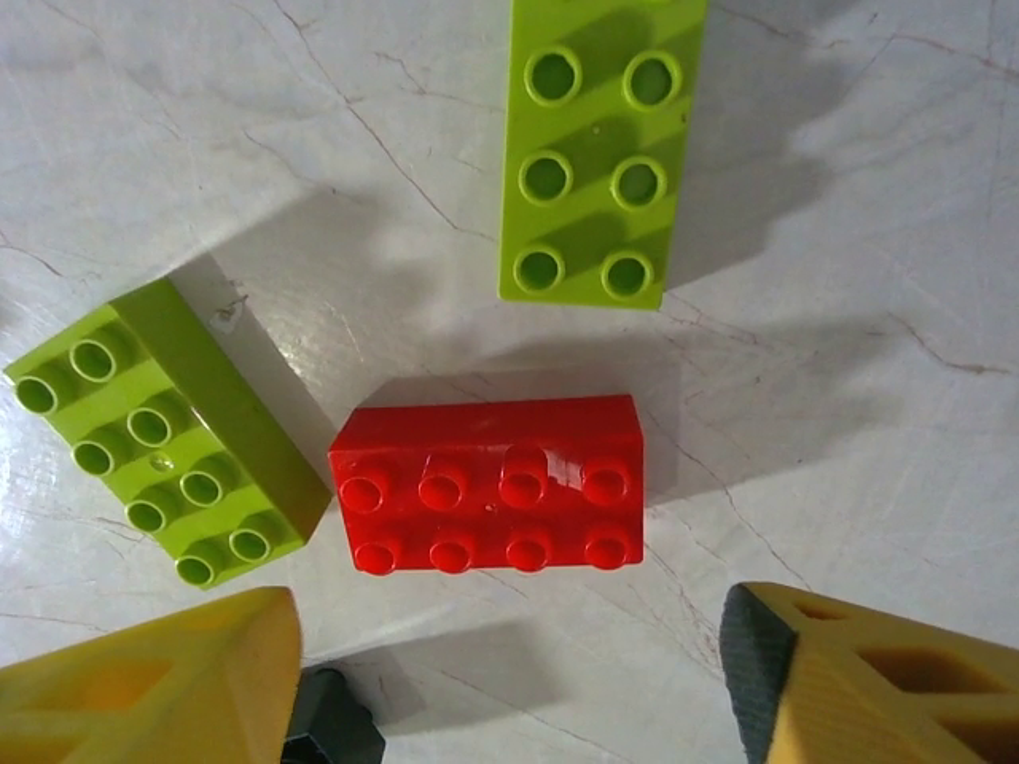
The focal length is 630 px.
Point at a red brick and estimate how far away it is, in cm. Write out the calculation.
Pixel: (489, 483)
Edge pixels: (337, 492), (643, 481)
Span in pixels = sqrt((643 - 337)**2 + (492 - 481)**2) = 306 px
Real span ~ 6.1 cm
Distance from the camera = focal length * real span / span in pixels = 630 * 6.1 / 306 = 12.6 cm
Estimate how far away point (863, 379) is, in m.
0.132
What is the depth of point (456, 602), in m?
0.165
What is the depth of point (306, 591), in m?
0.167
